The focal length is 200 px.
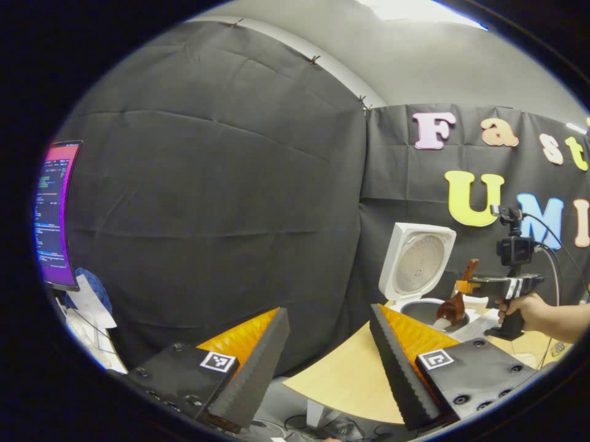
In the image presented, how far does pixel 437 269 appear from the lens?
1.726 feet

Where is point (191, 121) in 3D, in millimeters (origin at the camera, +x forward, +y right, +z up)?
(491, -346, 354)

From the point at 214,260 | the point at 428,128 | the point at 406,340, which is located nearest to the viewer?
the point at 406,340

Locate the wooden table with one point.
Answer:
(343, 375)

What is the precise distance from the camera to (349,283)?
1.261 m

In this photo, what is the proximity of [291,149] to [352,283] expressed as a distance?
3.374 ft

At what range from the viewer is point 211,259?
24.13 inches

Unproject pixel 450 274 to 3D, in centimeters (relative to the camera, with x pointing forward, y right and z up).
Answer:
(78.2, 82.8, -33.7)

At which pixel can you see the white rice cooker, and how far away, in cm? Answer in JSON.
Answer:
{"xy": [416, 264], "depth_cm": 50.8}

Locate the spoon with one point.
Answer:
[452,309]

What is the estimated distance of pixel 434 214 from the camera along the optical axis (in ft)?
2.965

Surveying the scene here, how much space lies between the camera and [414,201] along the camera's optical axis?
3.293 ft

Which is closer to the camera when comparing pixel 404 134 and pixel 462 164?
pixel 462 164

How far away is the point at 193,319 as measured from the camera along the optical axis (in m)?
0.550

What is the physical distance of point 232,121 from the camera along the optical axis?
0.595 metres

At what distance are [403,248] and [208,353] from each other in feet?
1.736

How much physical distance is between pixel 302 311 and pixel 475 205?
1.158 meters

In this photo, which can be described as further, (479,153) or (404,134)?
(404,134)

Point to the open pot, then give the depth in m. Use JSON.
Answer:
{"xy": [419, 310], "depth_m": 0.500}

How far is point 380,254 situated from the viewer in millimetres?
1120

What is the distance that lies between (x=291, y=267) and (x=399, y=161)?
1.006 meters

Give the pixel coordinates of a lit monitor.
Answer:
[56, 215]
